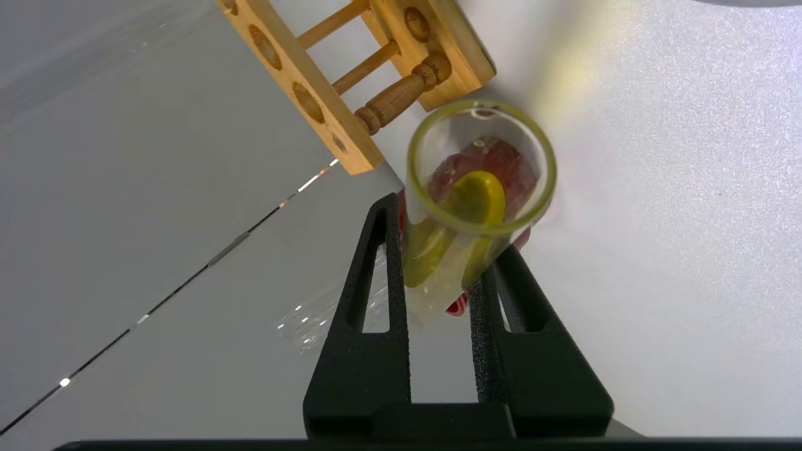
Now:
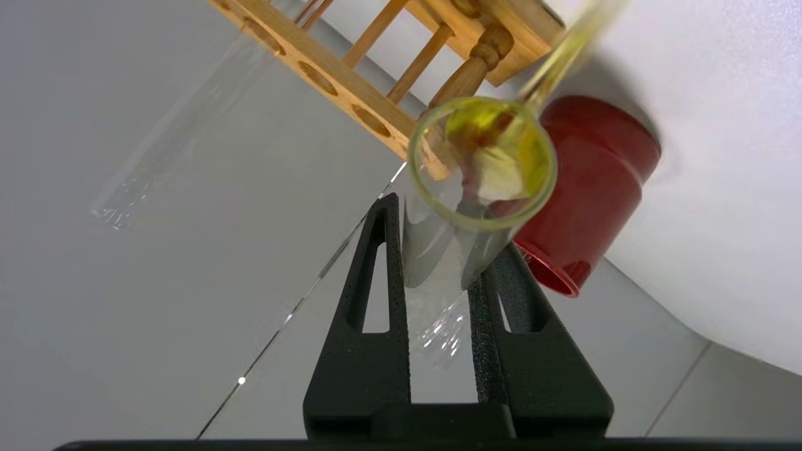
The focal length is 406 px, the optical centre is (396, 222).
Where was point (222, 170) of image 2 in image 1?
[124, 127]
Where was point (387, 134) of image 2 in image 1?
[321, 120]
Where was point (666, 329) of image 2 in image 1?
hidden
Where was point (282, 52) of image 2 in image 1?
[234, 12]
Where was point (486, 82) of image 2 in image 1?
[418, 103]
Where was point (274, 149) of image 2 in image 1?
[190, 121]
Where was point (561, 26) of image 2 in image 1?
[493, 69]
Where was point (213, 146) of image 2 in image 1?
[120, 100]
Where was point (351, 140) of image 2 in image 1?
[275, 133]
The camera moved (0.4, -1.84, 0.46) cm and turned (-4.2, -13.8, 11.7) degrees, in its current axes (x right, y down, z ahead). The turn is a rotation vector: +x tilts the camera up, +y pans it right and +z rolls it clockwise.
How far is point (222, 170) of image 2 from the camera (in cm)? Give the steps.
Same point in image 1: (124, 127)
Lens distortion: small
Without the rotation = (124, 127) rotated by (4.2, 13.8, -11.7) degrees = (231, 151)
Disparity in y = 151 - 170 = -19 px
Pixels from centre = 151 - 222 = -71 px
Depth = (focal length * move down - pixels from centre * move ahead) / disparity = (406 * (-1.84) - (-71) * 0.46) / (-19) = (-747.04 - (-32.66)) / (-19) = -714.38 / (-19) = 37.6 cm
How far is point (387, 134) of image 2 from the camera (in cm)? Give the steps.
Same point in image 1: (321, 120)
Lens distortion: small
Without the rotation = (321, 120) rotated by (4.2, 13.8, -11.7) degrees = (396, 98)
Disparity in y = 98 - 134 = -36 px
Pixels from centre = 98 - 222 = -124 px
Depth = (focal length * move down - pixels from centre * move ahead) / disparity = (406 * (-1.84) - (-124) * 0.46) / (-36) = (-747.04 - (-57.04)) / (-36) = -690 / (-36) = 19.2 cm
